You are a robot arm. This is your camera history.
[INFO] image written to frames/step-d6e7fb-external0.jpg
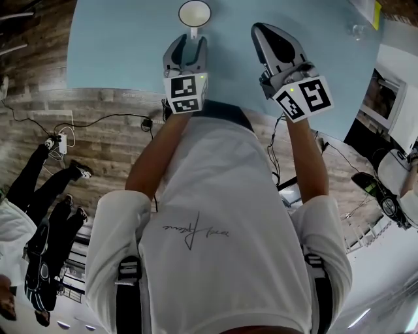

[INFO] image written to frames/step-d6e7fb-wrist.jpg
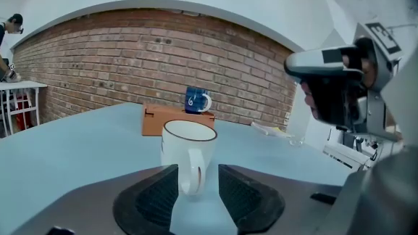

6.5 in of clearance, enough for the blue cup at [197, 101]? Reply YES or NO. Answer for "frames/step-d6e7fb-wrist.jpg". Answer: YES
